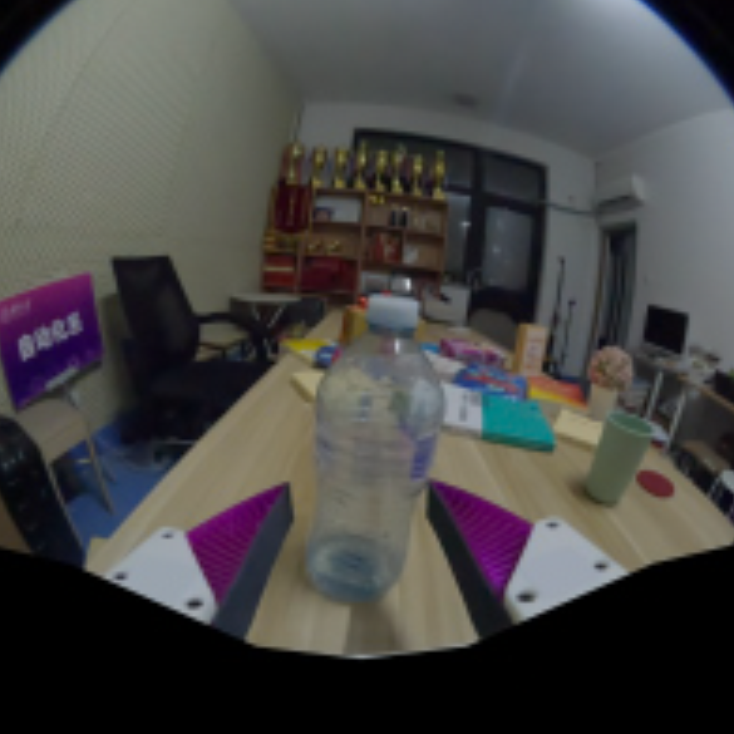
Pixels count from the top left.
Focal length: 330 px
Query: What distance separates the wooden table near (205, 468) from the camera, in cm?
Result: 31.0 cm.
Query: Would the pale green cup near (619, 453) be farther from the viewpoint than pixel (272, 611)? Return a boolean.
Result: True
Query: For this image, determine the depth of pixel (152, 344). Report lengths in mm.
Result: 1114 mm.
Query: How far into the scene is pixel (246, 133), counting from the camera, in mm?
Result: 2019 mm.
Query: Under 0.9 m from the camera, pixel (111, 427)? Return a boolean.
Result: False
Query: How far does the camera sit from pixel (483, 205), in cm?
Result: 324.5 cm.
